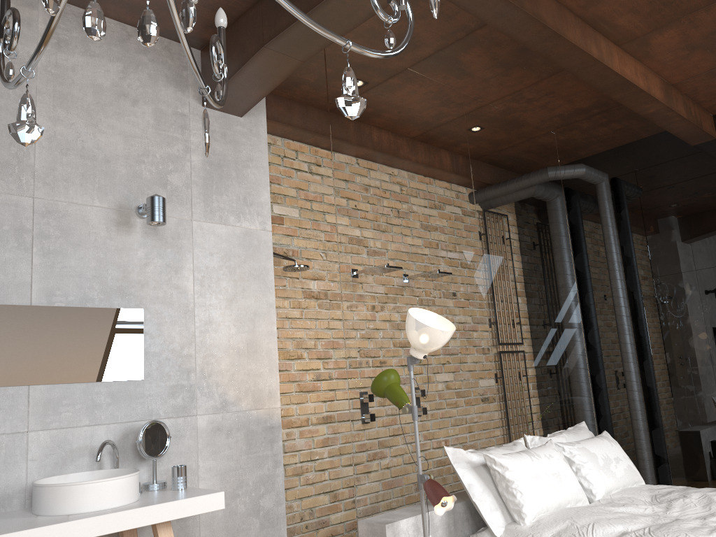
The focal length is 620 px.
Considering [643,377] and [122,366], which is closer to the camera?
[122,366]

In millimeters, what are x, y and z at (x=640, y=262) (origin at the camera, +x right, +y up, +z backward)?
(2730, 57, -5985)

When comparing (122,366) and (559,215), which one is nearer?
(122,366)

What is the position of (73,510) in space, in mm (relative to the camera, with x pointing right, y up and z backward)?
(-1168, -990, -2541)

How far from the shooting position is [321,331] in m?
4.75

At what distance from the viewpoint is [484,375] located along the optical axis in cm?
431

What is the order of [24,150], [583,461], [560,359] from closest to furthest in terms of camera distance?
[24,150] < [583,461] < [560,359]

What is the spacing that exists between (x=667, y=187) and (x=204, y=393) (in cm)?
469

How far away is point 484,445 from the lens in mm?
4169

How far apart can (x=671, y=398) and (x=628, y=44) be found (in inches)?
128

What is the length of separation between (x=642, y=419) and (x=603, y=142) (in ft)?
8.72

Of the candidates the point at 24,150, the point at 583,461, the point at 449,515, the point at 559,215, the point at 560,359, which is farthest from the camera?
the point at 559,215

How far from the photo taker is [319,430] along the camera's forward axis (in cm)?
456

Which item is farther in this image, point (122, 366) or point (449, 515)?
point (449, 515)

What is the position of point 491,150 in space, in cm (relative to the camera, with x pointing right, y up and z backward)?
(107, 94, -493)

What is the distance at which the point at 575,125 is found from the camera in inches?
221

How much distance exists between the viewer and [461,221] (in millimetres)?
4468

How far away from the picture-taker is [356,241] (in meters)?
3.68

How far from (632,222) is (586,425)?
2318mm

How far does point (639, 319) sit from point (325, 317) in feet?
10.4

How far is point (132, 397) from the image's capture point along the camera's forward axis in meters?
3.23

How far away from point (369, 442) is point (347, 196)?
1.42 m

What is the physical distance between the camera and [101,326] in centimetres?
318
